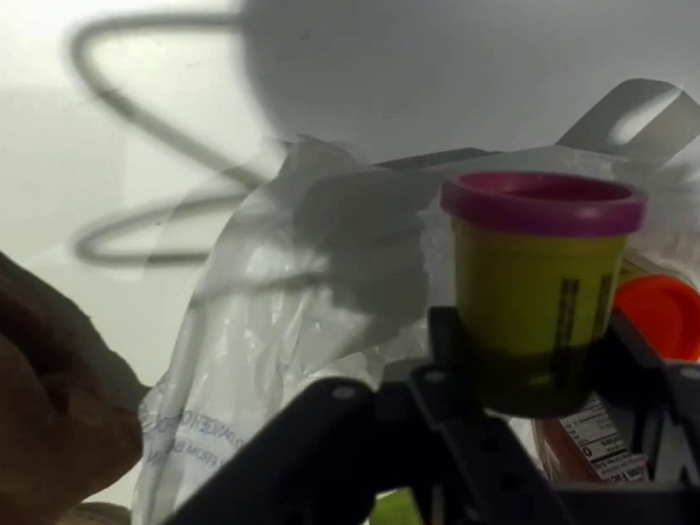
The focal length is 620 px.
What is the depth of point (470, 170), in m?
0.251
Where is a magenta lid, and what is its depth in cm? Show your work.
Location: (537, 204)
Opposite edges: (441, 196), (643, 212)
Size in the image = √((643 − 441)² + (212 − 196)²) = 203 px
Actual size ≈ 4.7 cm
Distance from the camera = focal length × actual size / size in the image = 620 × 4.7 / 203 = 14.4 cm
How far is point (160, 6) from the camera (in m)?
0.216
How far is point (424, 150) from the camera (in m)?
0.256
